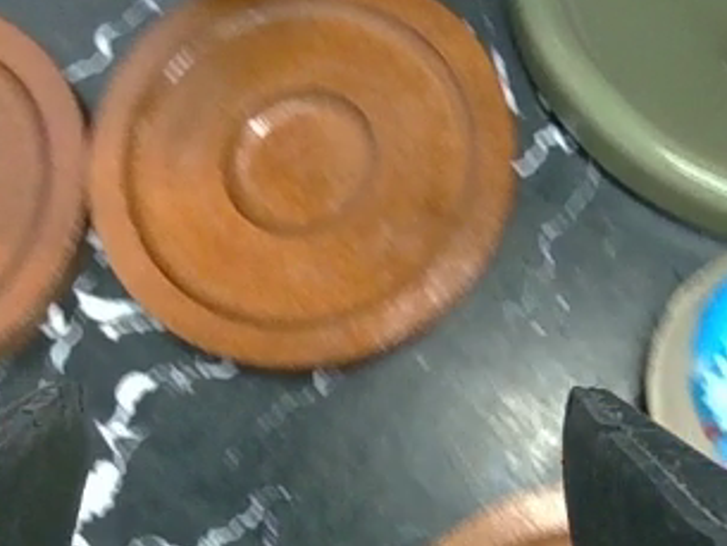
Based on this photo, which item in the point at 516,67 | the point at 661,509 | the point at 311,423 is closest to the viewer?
the point at 661,509

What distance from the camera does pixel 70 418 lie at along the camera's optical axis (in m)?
0.14

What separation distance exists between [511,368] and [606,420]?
12.9 cm

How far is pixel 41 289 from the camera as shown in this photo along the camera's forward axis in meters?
0.26

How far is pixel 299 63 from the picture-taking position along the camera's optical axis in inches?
10.73

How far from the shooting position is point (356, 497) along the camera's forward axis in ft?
0.82

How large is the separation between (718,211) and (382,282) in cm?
8.3

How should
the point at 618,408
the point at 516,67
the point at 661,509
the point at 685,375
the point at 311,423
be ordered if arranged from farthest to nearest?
the point at 516,67 > the point at 311,423 > the point at 685,375 > the point at 618,408 > the point at 661,509

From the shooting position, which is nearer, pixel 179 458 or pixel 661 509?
pixel 661 509

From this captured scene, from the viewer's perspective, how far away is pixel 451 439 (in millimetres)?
252

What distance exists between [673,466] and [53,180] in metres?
0.20

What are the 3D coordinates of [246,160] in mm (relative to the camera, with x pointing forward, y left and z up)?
(270, 30, 29)

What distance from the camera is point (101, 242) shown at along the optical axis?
0.26 metres

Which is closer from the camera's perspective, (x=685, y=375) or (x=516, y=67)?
(x=685, y=375)

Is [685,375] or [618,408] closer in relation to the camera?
[618,408]

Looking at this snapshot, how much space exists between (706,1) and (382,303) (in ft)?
0.39

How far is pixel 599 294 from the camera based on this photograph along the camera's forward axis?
25.9cm

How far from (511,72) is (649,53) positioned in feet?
0.12

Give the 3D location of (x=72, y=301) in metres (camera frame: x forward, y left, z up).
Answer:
(0.270, 0.076, -0.007)

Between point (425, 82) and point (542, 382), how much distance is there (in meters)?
0.08

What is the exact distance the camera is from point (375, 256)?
25.7cm

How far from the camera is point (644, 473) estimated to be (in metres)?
0.11

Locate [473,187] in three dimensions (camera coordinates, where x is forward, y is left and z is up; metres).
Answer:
(0.258, -0.027, 0.021)
